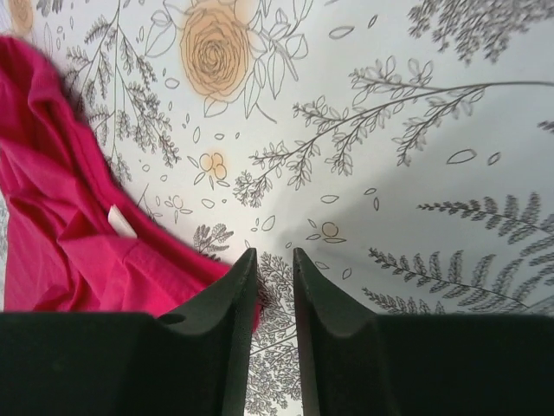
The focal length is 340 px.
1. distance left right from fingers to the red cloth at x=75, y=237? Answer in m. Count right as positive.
-0.135
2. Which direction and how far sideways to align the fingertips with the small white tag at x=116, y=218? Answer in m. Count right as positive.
-0.101
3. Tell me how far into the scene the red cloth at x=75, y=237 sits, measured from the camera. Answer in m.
0.227
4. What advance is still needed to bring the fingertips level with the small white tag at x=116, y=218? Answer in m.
0.054
